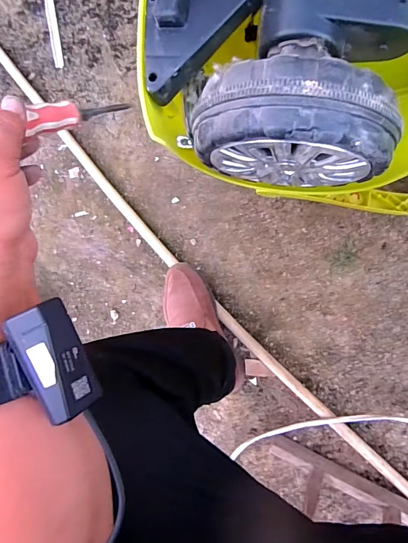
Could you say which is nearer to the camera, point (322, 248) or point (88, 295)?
point (322, 248)

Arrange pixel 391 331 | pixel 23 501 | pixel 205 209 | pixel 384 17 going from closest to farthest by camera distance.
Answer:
pixel 23 501 → pixel 384 17 → pixel 391 331 → pixel 205 209

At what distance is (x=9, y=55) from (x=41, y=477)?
2.922ft

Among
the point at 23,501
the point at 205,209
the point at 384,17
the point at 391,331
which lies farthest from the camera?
the point at 205,209

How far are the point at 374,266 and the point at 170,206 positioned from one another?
41.4 cm

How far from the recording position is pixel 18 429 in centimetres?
23.6

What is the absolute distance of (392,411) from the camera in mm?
680

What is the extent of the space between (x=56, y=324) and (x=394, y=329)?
629 mm

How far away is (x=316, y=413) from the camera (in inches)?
26.93

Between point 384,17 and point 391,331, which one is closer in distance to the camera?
point 384,17

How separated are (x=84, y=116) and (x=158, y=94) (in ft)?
0.243

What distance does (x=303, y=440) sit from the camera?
27.69 inches

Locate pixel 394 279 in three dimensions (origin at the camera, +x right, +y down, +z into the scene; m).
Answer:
(0.351, 0.014, 0.681)

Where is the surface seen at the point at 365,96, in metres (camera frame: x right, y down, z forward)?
(0.111, -0.121, 0.250)

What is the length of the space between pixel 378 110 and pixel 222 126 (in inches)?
4.40

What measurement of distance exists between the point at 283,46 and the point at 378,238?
472 mm

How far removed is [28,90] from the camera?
0.805 metres

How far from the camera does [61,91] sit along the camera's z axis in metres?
0.795

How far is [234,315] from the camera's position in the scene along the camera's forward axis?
2.447 ft

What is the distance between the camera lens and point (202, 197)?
0.755 metres

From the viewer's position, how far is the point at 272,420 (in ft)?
2.394

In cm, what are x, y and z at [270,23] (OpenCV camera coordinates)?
(5.7, -21.4, 31.3)
